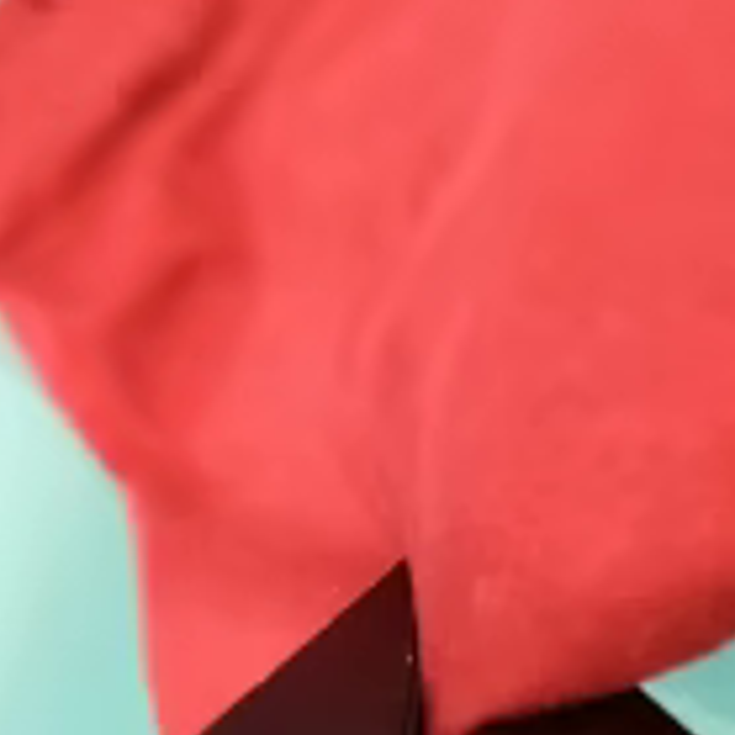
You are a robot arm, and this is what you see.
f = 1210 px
Estimate the distance from the camera to the point at (x=304, y=721). Reply in plain English.
Roughly 0.113 m from the viewpoint.
Which of the point at (x=113, y=684) and the point at (x=288, y=711) is the camera farther from? Reply in plain English.
The more distant is the point at (x=113, y=684).
In this photo, does the point at (x=113, y=616) lie less than 0.22 m from the point the shot was taken from? Write 1 for yes and 0 for no.
0
The point at (x=103, y=658) is how far from the camera? Reply in plain English.
Its depth is about 0.343 m.
how far is the point at (x=66, y=547) from the point at (x=288, y=711) in real life
Reply in plain English.
~0.252 m
Are the camera and the point at (x=113, y=637) separated by more than 0.2 m? Write 1 for yes and 0 for no.
1
